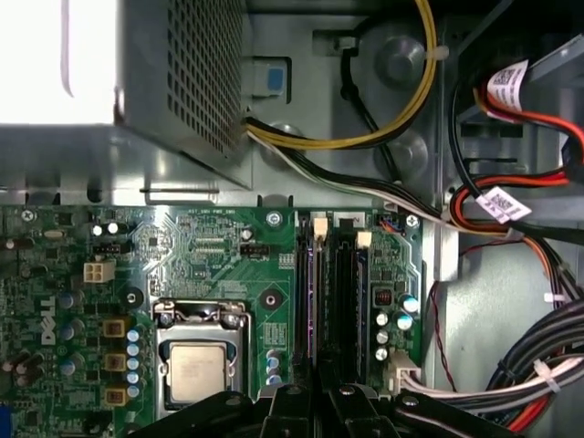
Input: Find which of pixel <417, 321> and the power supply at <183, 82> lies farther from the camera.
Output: My answer is pixel <417, 321>.
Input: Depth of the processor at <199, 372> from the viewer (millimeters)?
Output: Somewhere near 188 millimeters.
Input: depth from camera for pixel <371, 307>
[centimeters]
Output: The camera is 18.4 centimeters from pixel <371, 307>.
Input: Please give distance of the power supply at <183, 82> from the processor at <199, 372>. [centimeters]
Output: Best guess: 15.6 centimeters.
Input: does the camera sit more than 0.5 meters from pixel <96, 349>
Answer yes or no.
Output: no
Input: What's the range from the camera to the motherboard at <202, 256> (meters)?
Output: 0.193 meters from the camera.
